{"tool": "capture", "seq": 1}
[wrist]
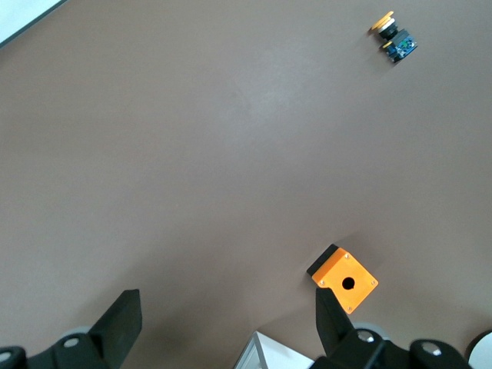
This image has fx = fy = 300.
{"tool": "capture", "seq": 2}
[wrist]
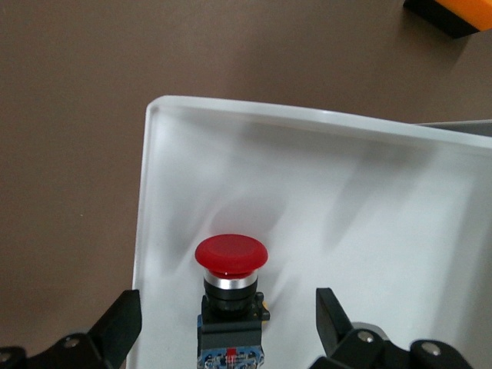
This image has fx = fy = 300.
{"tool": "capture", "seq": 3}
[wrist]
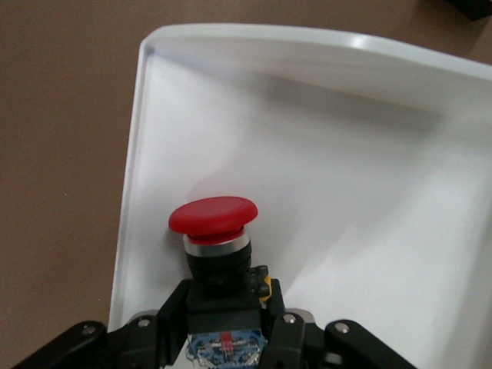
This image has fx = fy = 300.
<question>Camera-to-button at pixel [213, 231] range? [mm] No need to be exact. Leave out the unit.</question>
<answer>126</answer>
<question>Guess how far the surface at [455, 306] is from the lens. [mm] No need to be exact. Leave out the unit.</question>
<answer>182</answer>
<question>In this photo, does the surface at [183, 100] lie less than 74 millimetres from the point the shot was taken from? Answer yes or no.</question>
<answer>no</answer>
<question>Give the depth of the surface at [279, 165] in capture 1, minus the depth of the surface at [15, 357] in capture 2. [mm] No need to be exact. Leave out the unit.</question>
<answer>425</answer>
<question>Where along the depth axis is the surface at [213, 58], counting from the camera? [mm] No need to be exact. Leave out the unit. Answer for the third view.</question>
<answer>131</answer>
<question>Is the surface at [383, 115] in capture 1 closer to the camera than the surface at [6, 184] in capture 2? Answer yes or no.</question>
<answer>no</answer>
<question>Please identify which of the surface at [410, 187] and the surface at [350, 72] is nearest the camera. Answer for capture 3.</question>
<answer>surface at [350, 72]</answer>
